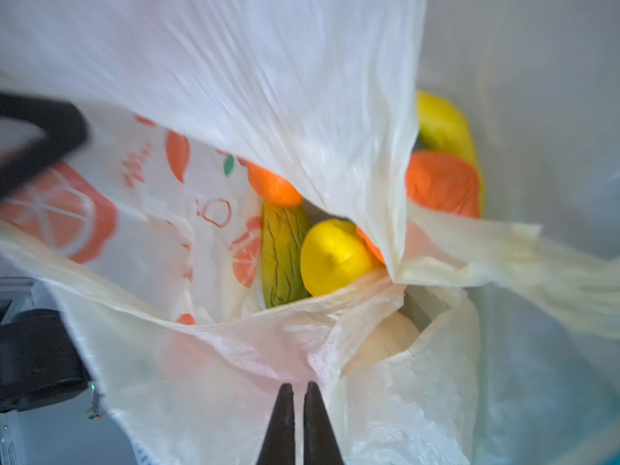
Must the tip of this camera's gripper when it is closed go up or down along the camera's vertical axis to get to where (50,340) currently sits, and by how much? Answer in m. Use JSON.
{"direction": "down", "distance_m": 0.047}

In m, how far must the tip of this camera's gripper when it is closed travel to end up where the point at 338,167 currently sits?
0.077

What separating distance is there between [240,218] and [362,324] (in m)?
0.134

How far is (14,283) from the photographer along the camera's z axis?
1.754 feet

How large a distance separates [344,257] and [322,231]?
2.6cm

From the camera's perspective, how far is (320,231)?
0.660ft

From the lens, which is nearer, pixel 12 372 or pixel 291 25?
pixel 291 25

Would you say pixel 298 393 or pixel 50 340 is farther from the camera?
pixel 50 340

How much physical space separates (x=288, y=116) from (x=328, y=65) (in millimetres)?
18

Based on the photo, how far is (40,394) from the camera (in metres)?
0.242

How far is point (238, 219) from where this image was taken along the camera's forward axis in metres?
0.228

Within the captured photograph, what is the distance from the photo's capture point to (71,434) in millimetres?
423

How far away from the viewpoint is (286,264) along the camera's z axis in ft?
0.728

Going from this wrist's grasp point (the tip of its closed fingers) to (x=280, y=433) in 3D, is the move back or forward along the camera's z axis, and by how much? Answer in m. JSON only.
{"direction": "back", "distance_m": 0.025}

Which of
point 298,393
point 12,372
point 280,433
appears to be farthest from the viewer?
point 12,372

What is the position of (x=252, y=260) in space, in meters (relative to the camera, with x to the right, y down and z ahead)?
(-0.051, 0.024, 0.228)

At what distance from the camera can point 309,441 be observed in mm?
65

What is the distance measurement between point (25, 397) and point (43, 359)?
0.033m

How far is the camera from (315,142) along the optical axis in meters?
0.092

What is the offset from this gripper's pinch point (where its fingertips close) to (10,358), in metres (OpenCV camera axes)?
(-0.277, 0.054, 0.140)

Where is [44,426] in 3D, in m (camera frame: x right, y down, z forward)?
(-0.507, 0.345, 0.468)

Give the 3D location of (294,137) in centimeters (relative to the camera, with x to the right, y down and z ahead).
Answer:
(-0.5, -3.1, 9.2)

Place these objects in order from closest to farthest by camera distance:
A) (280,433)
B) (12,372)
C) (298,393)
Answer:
(280,433) → (298,393) → (12,372)

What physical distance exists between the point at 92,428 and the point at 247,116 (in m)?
0.559

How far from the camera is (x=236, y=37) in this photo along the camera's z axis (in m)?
0.078

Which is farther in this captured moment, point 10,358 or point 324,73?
point 10,358

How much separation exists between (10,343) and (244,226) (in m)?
0.247
